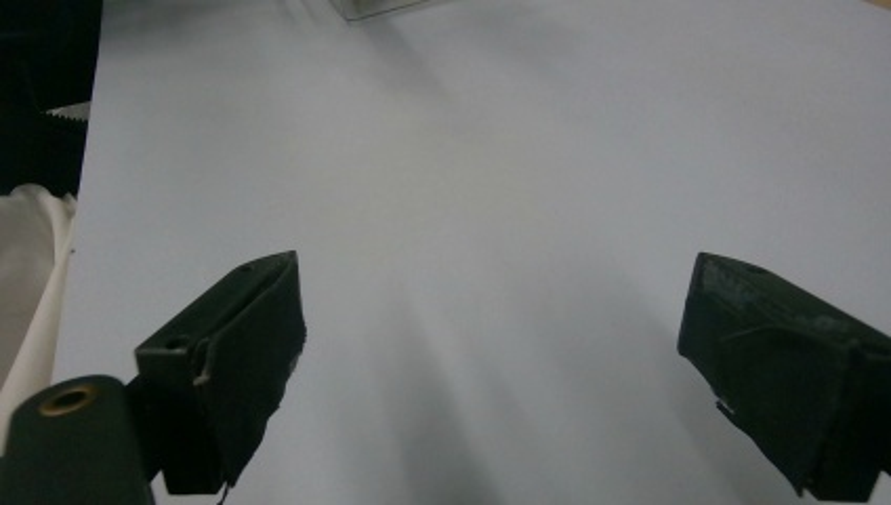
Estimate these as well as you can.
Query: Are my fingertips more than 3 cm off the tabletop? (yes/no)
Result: Yes.
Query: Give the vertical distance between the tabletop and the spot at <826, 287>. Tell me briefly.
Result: It's 0.0 cm up.
